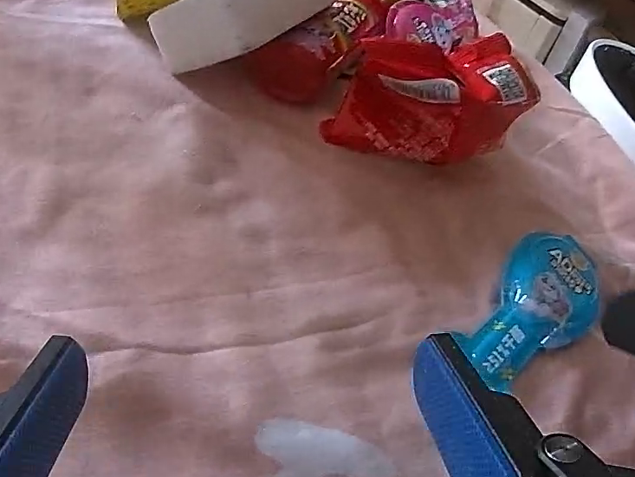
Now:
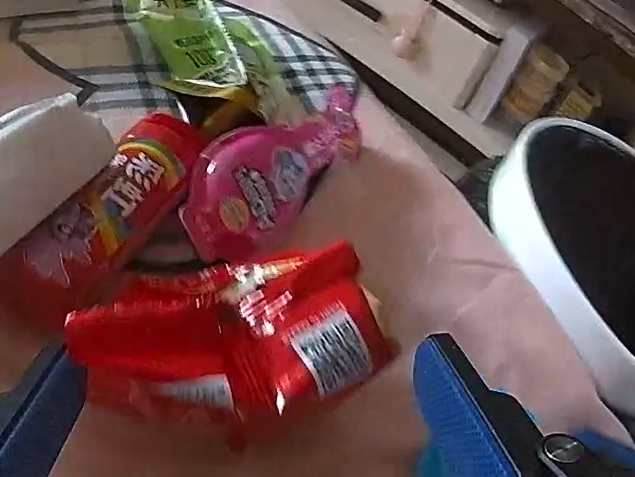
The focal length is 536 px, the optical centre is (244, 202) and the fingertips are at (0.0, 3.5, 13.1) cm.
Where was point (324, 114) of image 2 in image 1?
[455, 7]
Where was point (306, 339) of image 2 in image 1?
[490, 73]
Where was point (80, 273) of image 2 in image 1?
[329, 56]
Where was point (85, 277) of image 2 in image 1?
[332, 59]
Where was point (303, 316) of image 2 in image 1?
[486, 63]
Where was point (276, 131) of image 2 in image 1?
[431, 6]
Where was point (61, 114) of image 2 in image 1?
out of view
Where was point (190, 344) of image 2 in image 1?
[427, 61]
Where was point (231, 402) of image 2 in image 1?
[456, 96]
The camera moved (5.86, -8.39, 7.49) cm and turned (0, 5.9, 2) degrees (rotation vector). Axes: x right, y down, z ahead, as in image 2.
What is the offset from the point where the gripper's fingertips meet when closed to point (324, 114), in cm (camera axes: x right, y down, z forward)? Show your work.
In image 1: (455, 7)
Lens distortion: too large to triangulate
Estimated depth ≈ 22.3 cm
Right of the camera = (x − centre x) × depth ÷ focal length = (324 − 244) × 22.3 ÷ 536 = 3.3 cm
Down from the camera = (y − centre y) × depth ÷ focal length = (114 − 202) × 22.3 ÷ 536 = -3.7 cm
From the fingertips = (right, down, depth) − fingertips = (3.3, -3.7, 22.3) − (0.0, 3.5, 13.1) = (3.3, -7.2, 9.2) cm
Would closing now pinch that exact spot? no
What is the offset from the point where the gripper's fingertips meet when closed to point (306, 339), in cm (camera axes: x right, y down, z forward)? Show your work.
In image 1: (490, 73)
Lens distortion: too large to triangulate
Estimated depth ≈ 12.0 cm
Right of the camera = (x − centre x) × depth ÷ focal length = (306 − 244) × 12.0 ÷ 536 = 1.4 cm
Down from the camera = (y − centre y) × depth ÷ focal length = (339 − 202) × 12.0 ÷ 536 = 3.1 cm
From the fingertips = (right, down, depth) − fingertips = (1.4, 3.1, 12.0) − (0.0, 3.5, 13.1) = (1.4, -0.4, -1.1) cm
Would closing now pinch that exact spot? yes
